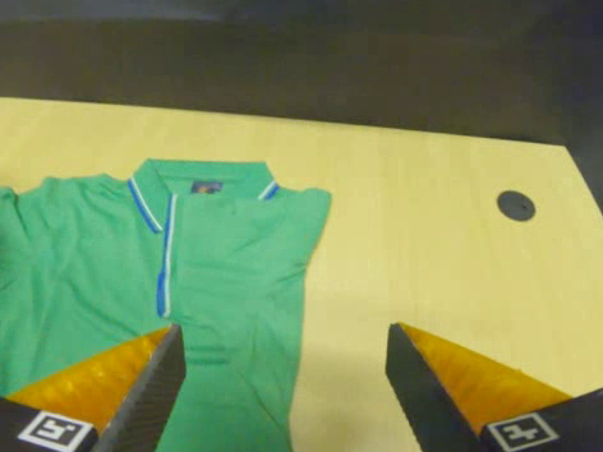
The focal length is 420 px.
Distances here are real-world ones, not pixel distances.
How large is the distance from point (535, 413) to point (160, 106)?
2.015 ft

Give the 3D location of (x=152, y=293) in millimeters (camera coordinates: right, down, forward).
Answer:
(-135, 74, 357)

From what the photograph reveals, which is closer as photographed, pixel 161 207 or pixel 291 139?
pixel 161 207

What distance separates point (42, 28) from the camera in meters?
0.43

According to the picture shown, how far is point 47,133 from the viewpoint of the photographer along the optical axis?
520 millimetres

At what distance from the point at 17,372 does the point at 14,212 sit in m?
0.23

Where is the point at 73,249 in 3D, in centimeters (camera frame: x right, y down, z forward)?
(-23.7, 3.7, 38.5)

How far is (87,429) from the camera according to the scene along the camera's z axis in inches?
2.91

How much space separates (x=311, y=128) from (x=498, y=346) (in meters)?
0.40

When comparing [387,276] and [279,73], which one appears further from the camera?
[279,73]

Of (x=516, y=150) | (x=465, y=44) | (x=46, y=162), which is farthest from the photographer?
(x=516, y=150)

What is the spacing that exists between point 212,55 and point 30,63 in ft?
1.05

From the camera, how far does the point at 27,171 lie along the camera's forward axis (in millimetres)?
463

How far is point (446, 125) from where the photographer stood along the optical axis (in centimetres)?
54.3

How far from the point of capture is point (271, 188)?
1.524 feet

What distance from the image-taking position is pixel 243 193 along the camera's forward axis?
0.45 meters

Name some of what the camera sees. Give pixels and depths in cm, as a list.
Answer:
- green shirt (164, 299): 35.0 cm

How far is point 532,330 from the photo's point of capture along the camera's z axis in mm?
350
